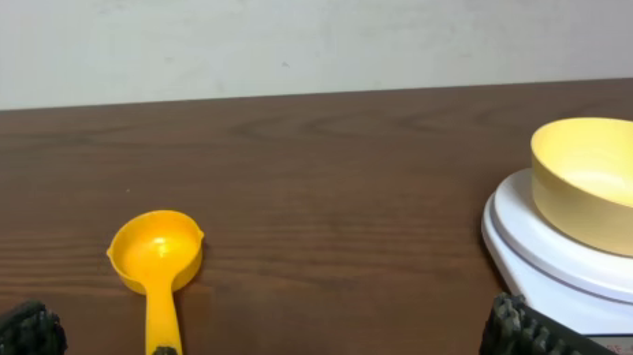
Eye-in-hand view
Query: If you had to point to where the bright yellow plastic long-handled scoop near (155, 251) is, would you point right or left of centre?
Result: left
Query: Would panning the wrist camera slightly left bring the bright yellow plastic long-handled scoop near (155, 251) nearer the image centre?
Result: yes
